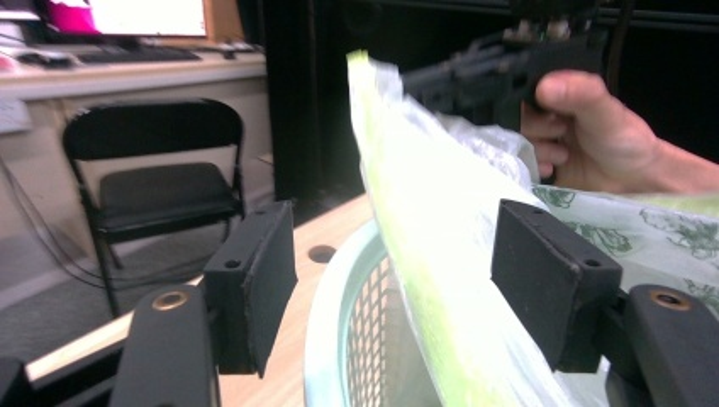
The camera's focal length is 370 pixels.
What's the as-the-crow-flies distance from point (172,39) to point (72,319) in cm? A rough figure will do. Use a full sentence.
As the crow flies, point (172,39) to point (72,319) is 126 centimeters.

Could you figure out which of point (514,219) and point (53,160) is farther away? Use a full sentence.
Between point (514,219) and point (53,160), the one lying at greater depth is point (53,160).

closer one? point (557,329) / point (72,319)
Use a full sentence.
Weighing point (557,329) against point (72,319) for camera distance, the nearer is point (557,329).

Checking: how far is point (278,250) from my camera right now in cm? A rough figure will do. Use a full sentence.
Point (278,250) is at a depth of 8 centimeters.

Is it point (172,39) or point (24,158) that's closer to the camera? Use a full sentence.
Of point (172,39) and point (24,158), the one in front from the camera's view is point (24,158).

Measure the straight-line distance from point (514,219) to point (278,250). In cm, please. A rough figure will do. Use a full sentence.
The distance separating point (514,219) and point (278,250) is roughly 6 centimeters.

